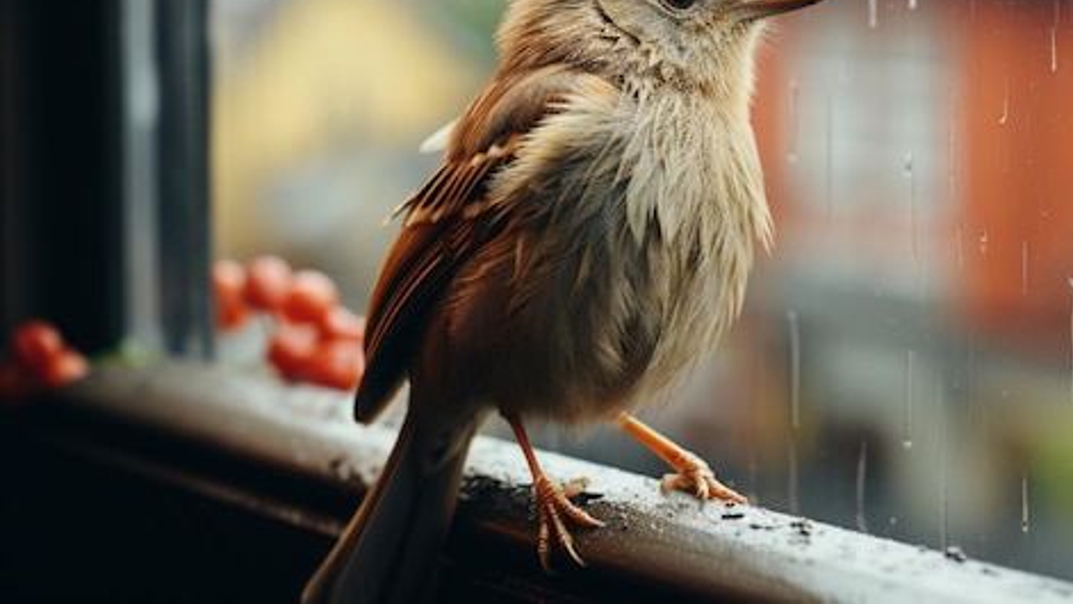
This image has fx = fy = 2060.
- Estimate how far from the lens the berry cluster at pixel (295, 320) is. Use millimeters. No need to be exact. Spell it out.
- Two hundred forty millimetres.
